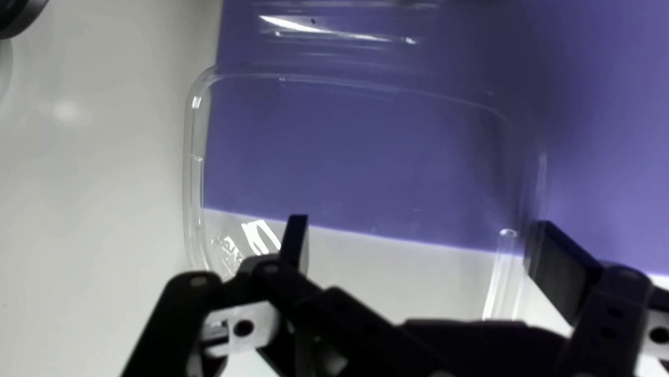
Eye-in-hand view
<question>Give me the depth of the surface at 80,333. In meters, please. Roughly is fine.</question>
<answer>0.30 meters, roughly.</answer>
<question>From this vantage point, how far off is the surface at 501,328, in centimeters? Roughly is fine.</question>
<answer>Roughly 9 centimeters.</answer>
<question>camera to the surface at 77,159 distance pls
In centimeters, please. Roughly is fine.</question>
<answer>Approximately 31 centimeters.</answer>
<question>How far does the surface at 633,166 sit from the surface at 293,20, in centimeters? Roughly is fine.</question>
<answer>Close to 18 centimeters.</answer>
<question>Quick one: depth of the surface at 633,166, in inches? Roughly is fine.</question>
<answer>I'd estimate 6 inches.</answer>
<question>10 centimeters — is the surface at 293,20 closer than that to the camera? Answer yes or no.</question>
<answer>no</answer>
